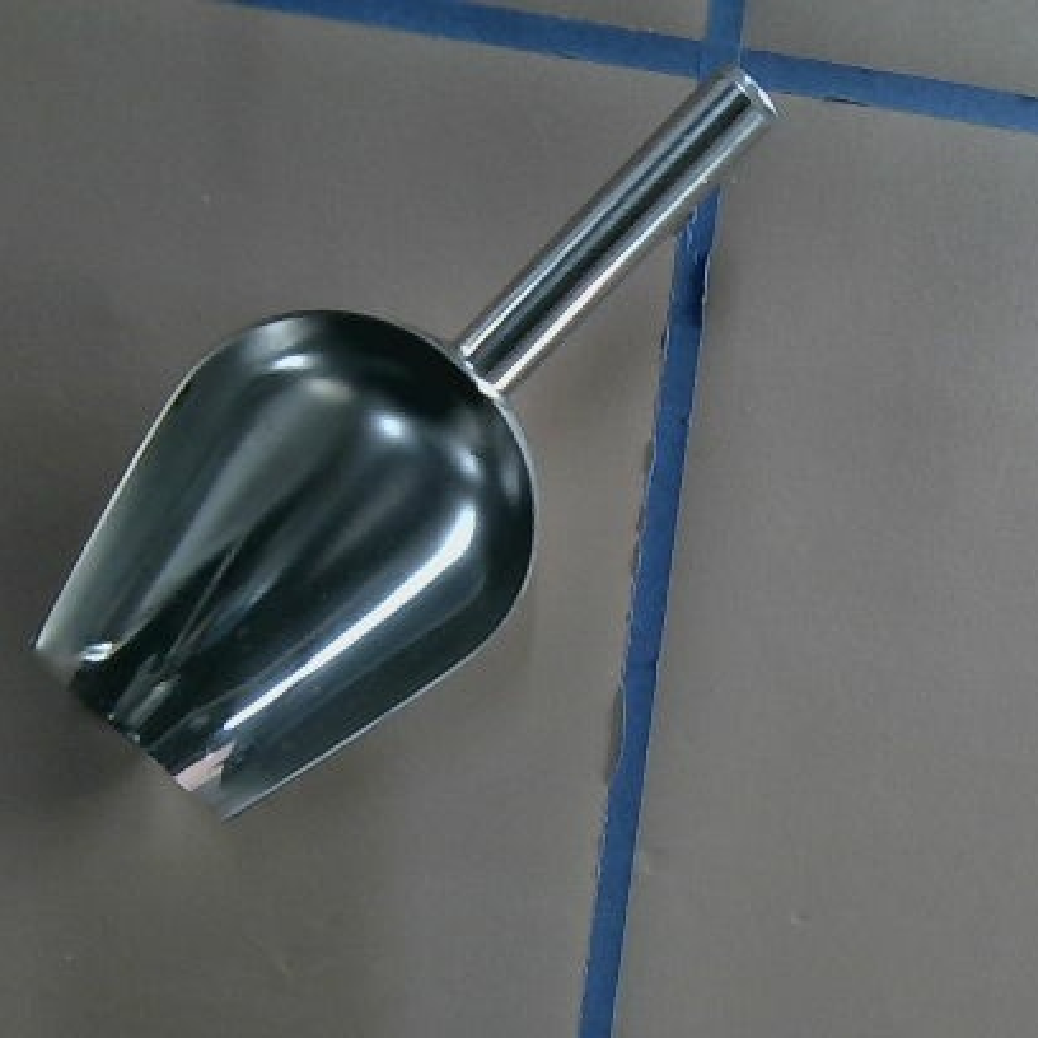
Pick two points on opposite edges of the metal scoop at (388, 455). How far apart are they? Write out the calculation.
True size ≈ 23.5 cm
Edge pixels: (118, 726), (757, 87)
Size in pixels = √((757 - 118)² + (726 - 87)²) = 904 px
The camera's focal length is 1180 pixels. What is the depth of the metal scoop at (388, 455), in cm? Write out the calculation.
Distance = focal length · true size / size in pixels = 1180 · 23.5 / 904 = 30.7 cm
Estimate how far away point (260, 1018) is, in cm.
34.7
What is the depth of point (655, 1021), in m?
0.357
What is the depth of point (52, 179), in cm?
31.3
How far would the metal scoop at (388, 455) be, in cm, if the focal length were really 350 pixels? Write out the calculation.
Distance = focal length · true size / size in pixels = 350 · 23.5 / 904 = 9.1 cm
